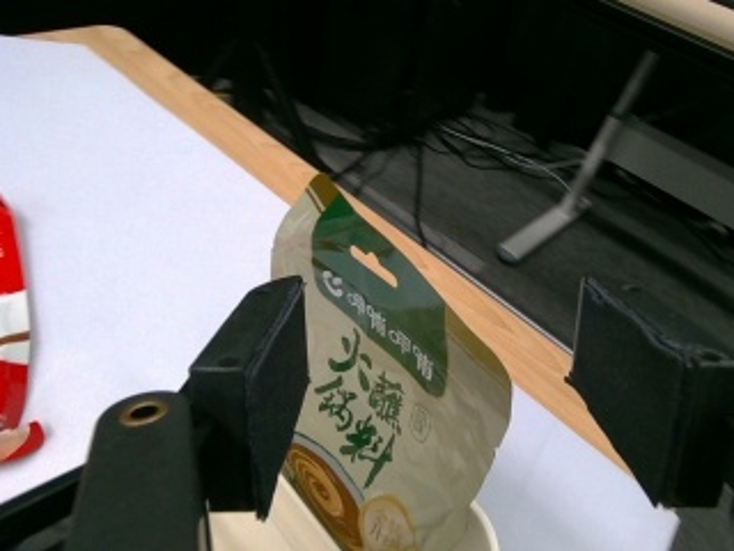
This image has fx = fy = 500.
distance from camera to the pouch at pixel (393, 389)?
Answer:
The camera is 18.7 centimetres from the pouch at pixel (393, 389).
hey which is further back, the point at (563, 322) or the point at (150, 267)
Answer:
The point at (563, 322), by depth.
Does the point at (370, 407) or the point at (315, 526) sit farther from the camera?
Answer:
The point at (315, 526), by depth.
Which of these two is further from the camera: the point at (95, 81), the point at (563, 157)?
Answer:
I'd go with the point at (563, 157).
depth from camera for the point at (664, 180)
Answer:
Its depth is about 144.2 centimetres.
